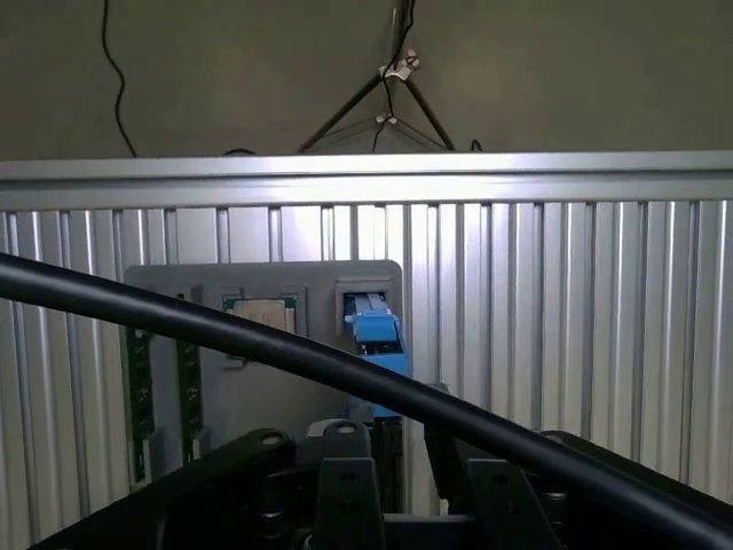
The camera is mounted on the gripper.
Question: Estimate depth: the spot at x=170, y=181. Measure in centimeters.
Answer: Approx. 33.8 centimeters.

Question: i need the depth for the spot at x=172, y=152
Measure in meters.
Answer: Approx. 1.160 meters.

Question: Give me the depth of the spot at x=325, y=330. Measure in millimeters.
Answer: Approx. 336 millimeters.

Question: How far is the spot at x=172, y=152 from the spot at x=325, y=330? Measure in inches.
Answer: Approx. 40.0 inches.

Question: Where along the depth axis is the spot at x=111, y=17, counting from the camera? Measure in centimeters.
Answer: Approx. 115.6 centimeters.

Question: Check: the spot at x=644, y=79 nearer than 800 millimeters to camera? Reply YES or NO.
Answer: NO.

